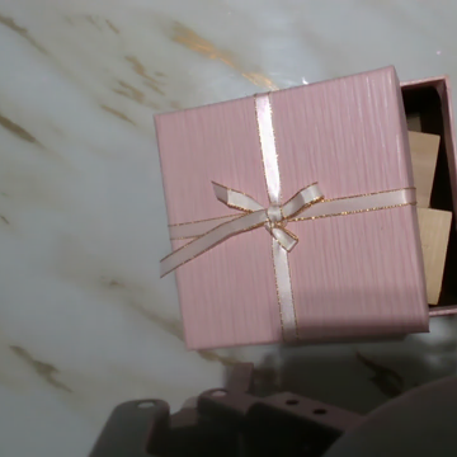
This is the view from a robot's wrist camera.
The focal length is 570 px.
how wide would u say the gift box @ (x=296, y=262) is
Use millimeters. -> around 150 millimeters
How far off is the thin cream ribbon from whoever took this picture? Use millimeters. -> around 351 millimeters
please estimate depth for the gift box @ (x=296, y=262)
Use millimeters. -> around 339 millimeters
